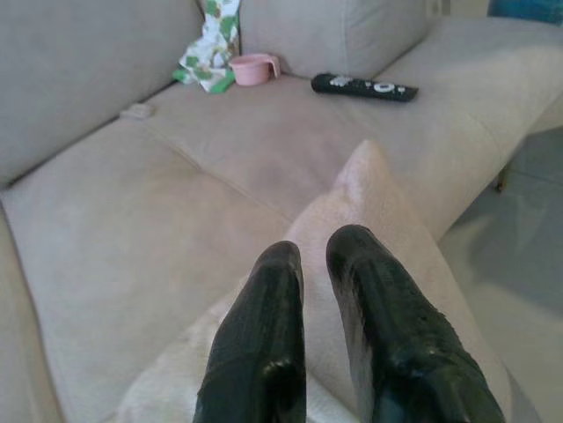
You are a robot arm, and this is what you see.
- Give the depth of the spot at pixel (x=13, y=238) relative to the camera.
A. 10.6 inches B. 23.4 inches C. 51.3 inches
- B
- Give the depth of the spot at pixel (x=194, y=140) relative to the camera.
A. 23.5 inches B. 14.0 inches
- A
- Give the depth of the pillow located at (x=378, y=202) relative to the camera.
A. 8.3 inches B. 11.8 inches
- A
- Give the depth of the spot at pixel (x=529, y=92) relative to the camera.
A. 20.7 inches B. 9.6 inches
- A
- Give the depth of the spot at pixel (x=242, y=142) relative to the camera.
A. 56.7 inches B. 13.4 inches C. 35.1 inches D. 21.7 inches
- D
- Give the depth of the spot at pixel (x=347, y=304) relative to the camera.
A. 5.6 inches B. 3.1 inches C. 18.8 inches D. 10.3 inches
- B
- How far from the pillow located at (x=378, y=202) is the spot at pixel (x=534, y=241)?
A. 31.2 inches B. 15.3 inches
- A
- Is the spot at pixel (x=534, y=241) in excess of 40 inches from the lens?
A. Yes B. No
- B
